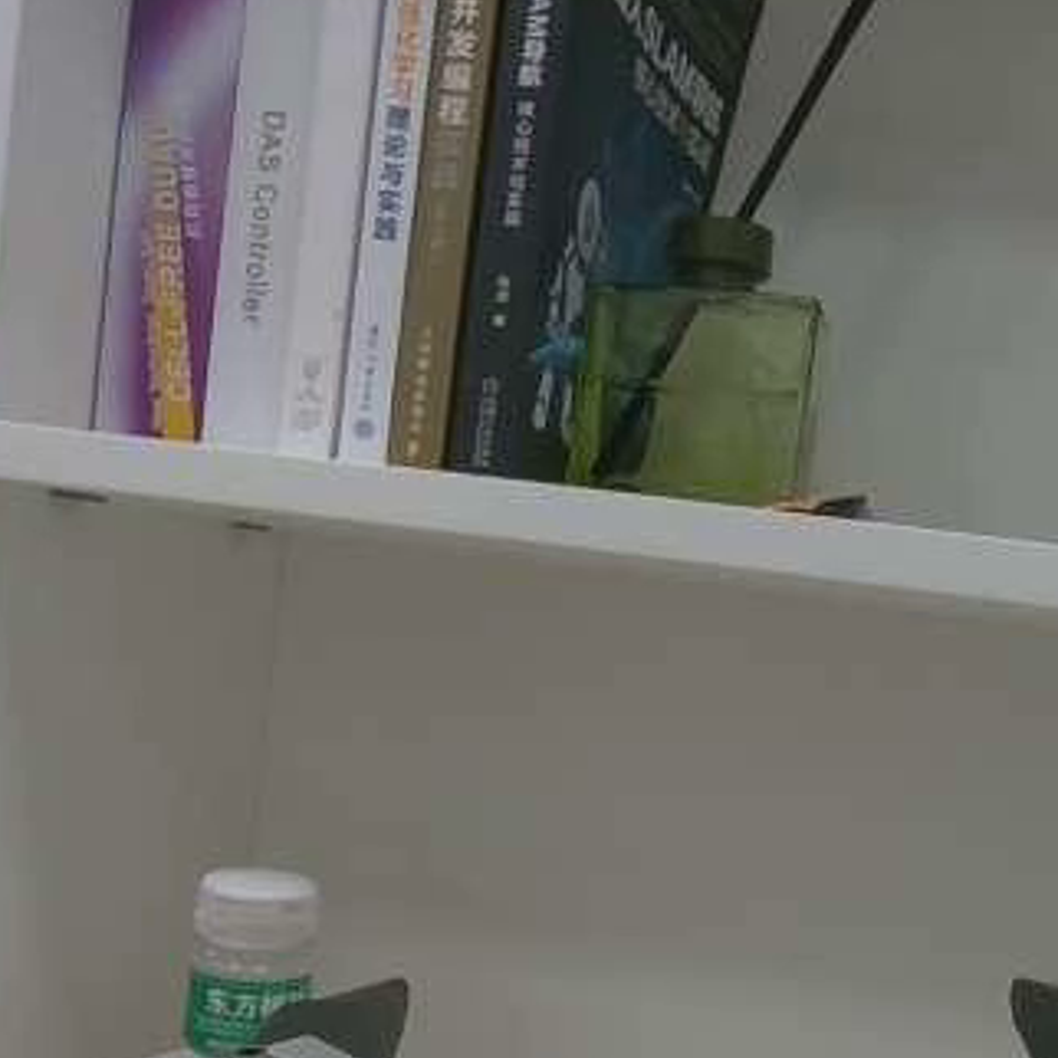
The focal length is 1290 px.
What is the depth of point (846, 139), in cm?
60.0
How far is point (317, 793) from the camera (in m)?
0.650
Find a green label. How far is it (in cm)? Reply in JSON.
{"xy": [228, 1010], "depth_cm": 42.8}
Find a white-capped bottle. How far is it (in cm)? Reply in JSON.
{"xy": [257, 918], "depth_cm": 43.1}
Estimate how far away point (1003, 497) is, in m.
0.598
